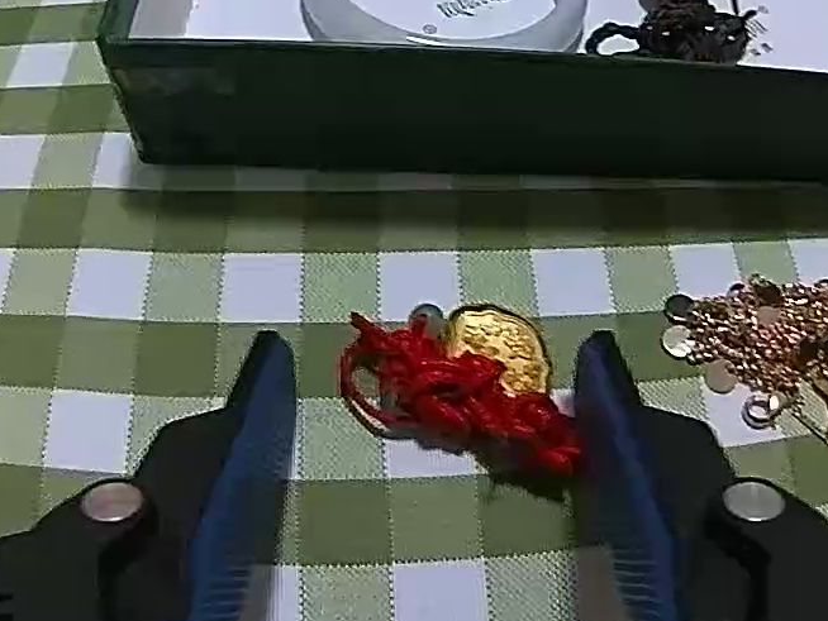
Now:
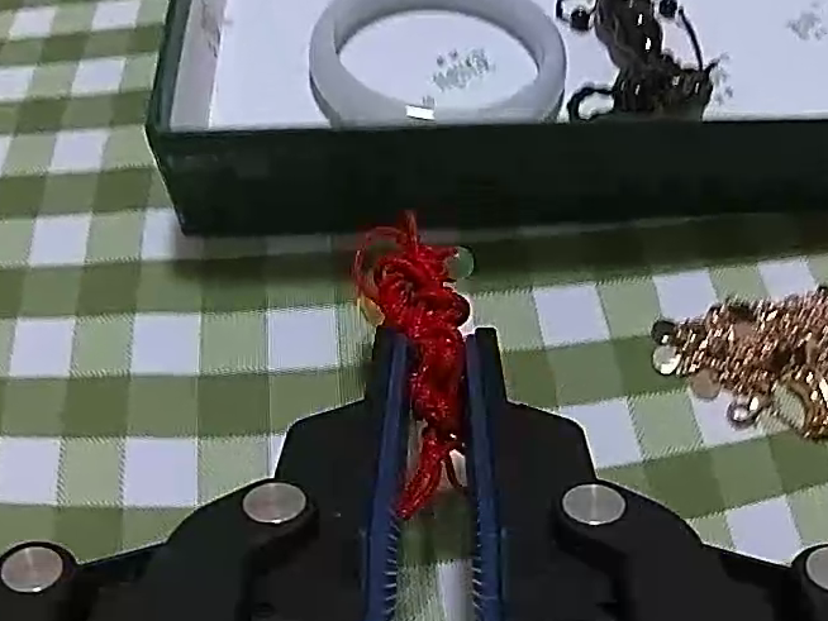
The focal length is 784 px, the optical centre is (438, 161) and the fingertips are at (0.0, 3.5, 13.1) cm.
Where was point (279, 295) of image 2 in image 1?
[240, 236]
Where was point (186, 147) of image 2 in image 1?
[142, 59]
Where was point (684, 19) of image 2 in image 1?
out of view
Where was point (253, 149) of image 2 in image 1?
[217, 64]
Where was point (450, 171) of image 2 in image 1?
[446, 107]
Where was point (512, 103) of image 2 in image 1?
[524, 36]
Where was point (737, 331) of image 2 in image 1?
[761, 316]
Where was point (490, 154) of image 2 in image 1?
[493, 91]
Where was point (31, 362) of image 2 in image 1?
out of view
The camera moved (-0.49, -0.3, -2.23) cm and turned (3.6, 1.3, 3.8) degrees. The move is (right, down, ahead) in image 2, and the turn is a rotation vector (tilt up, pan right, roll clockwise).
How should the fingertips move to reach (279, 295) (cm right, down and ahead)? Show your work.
In image 1: (240, 236)
Lens distortion: small
Corrected for the turn = (240, 236) rotated by (-3.6, -1.3, -3.8) degrees = (226, 300)
Parallax in x = 226 − 279 = -53 px
Pixels from centre = 226 − 438 = -212 px
Depth = (focal length × move right − pixels from centre × move ahead) / parallax = (784 × (-0.49) − (-212) × (-2.23)) / (-53) = (-384.16 − 472.76) / (-53) = -856.92 / (-53) = 16.2 cm
Right of the camera = (x − centre x) × depth / focal length = (279 − 438) × 16.2 / 784 = -3.3 cm
Down from the camera = (y − centre y) × depth / focal length = (295 − 161) × 16.2 / 784 = 2.8 cm
From the fingertips = (right, down, depth) − fingertips = (-3.3, 2.8, 16.2) − (0.0, 3.5, 13.1) = (-3.3, -0.7, 3.1) cm
Between the fingers? no
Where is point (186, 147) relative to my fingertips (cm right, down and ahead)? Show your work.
In image 1: (142, 59)
Lens distortion: too large to triangulate
Depth by eye ≈ 14.8 cm
Right of the camera = (x − centre x) × depth / focal length = (186 − 438) × 14.8 / 784 = -4.8 cm
Down from the camera = (y − centre y) × depth / focal length = (147 − 161) × 14.8 / 784 = -0.3 cm
From the fingertips = (right, down, depth) − fingertips = (-4.8, -0.3, 14.8) − (0.0, 3.5, 13.1) = (-4.8, -3.8, 1.7) cm
Between the fingers? no
